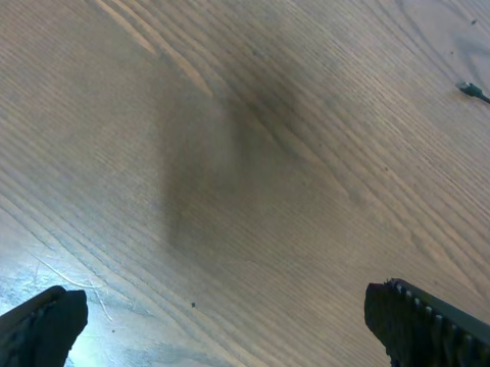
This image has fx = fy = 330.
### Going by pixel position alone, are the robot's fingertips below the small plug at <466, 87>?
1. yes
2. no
1

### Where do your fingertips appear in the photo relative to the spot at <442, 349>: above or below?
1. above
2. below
1

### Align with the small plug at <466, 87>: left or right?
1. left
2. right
2

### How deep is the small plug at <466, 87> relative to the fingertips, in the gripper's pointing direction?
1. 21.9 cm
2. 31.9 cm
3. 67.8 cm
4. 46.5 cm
2

